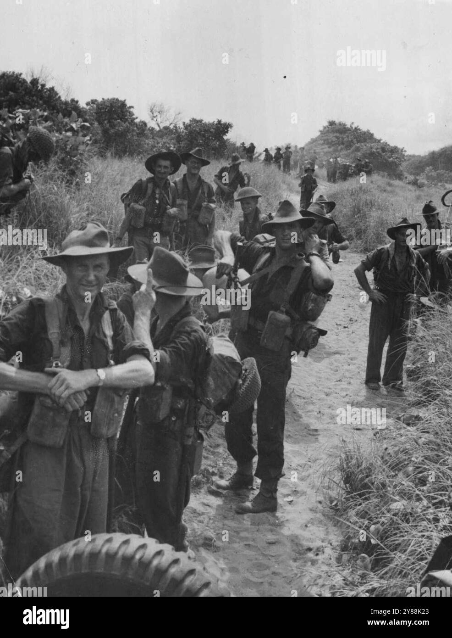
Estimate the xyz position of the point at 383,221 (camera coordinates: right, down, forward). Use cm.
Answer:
(382, -235, 1566)

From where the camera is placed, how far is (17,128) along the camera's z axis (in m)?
8.28

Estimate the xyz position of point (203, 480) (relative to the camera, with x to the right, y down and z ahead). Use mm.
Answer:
(-186, 1328, 5309)

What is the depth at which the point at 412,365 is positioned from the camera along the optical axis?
7.86 m

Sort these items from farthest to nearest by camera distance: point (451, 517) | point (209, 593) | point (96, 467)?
1. point (451, 517)
2. point (96, 467)
3. point (209, 593)

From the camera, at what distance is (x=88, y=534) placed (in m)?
2.88

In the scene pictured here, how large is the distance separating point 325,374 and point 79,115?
263 inches

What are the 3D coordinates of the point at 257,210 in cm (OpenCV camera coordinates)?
(39, -133, 796)

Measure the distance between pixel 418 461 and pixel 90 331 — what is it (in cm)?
282

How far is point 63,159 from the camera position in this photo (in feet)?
29.9

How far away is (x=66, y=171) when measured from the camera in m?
8.99

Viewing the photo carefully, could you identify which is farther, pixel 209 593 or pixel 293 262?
pixel 293 262

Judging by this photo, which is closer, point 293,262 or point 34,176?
point 293,262

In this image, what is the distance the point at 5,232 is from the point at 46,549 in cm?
455

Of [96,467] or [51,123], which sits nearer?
[96,467]

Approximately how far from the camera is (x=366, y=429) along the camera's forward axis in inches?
260

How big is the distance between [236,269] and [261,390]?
3.33 feet

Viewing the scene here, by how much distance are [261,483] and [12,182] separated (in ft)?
13.1

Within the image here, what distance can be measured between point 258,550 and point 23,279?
3.25 m

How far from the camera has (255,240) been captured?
17.7ft

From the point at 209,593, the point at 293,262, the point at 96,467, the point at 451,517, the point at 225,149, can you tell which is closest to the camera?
the point at 209,593

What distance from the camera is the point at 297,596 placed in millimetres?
3461

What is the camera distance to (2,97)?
11.3 metres
